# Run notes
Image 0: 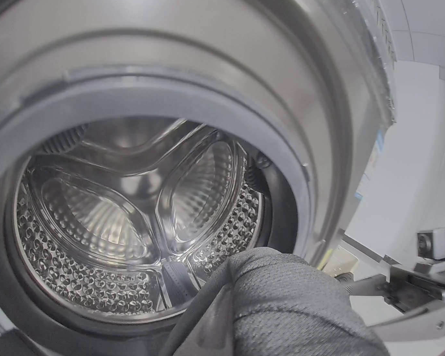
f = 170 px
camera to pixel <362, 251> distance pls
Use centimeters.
161.0cm
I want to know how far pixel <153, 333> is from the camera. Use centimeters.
18.7cm
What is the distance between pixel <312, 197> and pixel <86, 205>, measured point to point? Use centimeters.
43.5cm
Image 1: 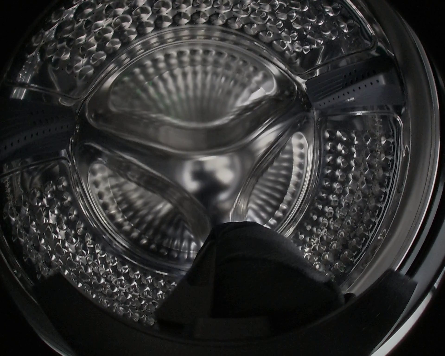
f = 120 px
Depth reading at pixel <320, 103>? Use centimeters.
14.4cm
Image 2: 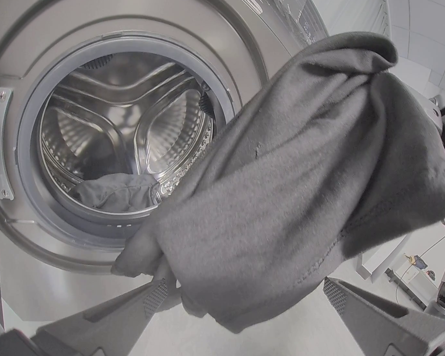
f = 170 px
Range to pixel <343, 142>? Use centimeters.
7.3cm
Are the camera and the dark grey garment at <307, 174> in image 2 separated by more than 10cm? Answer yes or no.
no
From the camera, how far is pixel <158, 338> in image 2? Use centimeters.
34.8cm
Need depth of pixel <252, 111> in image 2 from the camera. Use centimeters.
9.1cm
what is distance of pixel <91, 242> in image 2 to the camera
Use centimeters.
23.2cm
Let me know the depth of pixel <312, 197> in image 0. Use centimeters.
16.5cm
